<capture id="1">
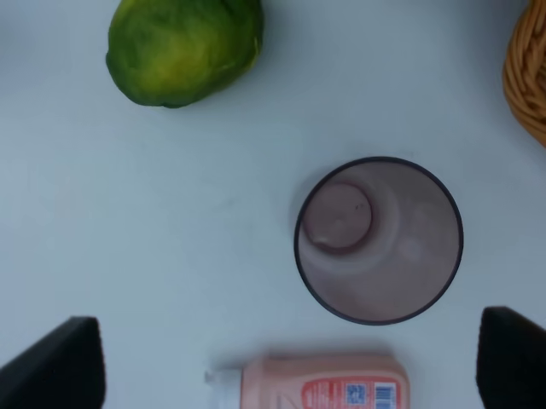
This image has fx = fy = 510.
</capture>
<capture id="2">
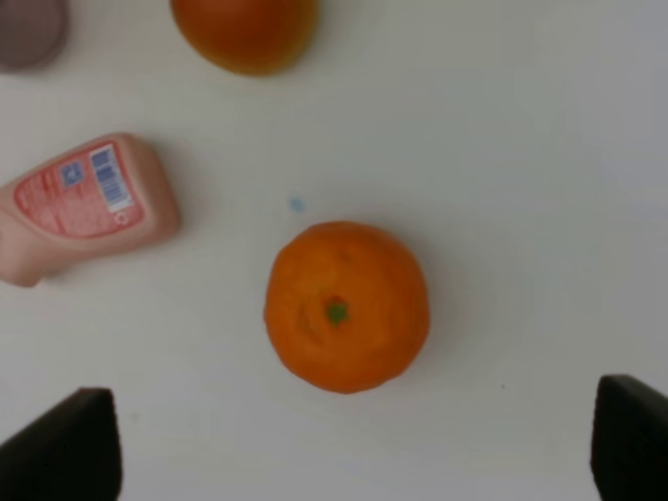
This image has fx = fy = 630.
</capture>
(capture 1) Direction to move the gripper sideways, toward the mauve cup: right.
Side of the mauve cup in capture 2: left.
